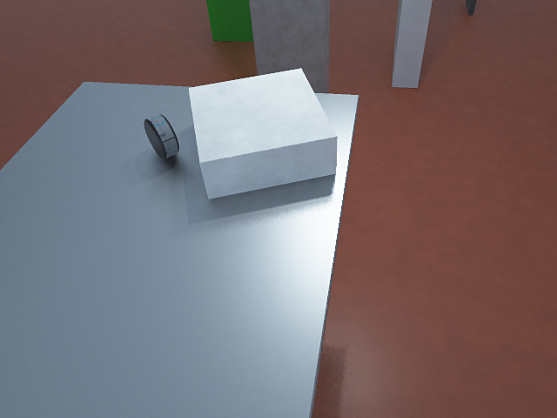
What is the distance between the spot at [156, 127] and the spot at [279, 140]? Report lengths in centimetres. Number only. 24.4
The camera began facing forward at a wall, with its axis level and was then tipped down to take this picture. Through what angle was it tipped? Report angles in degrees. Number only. 45
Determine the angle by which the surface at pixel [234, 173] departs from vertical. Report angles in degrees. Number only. 0
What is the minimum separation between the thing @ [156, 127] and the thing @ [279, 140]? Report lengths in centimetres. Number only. 3.7
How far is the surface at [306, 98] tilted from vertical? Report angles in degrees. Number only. 90
